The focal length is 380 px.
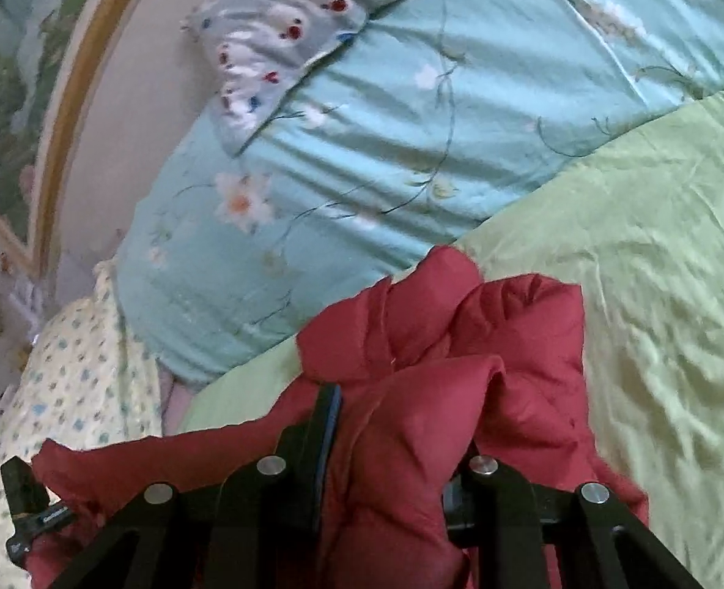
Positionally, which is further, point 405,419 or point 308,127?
point 308,127

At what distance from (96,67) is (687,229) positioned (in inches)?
43.96

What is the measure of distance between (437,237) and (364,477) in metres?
0.451

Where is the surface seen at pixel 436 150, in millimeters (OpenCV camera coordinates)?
(88, -171, 422)

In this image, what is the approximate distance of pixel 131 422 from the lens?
715mm

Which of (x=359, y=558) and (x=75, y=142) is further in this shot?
(x=75, y=142)

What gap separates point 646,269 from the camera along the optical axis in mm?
264

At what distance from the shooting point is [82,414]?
629 mm

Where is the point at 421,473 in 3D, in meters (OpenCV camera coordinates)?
(0.013, 0.040, 0.077)

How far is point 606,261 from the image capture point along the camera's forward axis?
1.002 feet

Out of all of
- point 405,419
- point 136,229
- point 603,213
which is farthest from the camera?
point 136,229

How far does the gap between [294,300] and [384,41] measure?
419 millimetres

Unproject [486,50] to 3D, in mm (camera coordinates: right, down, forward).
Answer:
(140, -279, 349)

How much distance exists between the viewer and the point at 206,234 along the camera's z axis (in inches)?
22.23

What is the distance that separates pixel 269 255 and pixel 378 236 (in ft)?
0.560

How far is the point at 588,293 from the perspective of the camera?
30.9 cm

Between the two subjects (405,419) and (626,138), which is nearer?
(405,419)

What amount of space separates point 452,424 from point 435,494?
20mm

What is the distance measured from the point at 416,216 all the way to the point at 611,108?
0.291 metres

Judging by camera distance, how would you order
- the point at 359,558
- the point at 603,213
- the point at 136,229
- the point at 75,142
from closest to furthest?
1. the point at 359,558
2. the point at 603,213
3. the point at 136,229
4. the point at 75,142

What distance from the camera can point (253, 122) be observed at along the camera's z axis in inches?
17.61

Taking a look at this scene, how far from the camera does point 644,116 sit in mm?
316

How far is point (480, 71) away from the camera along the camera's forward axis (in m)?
0.363
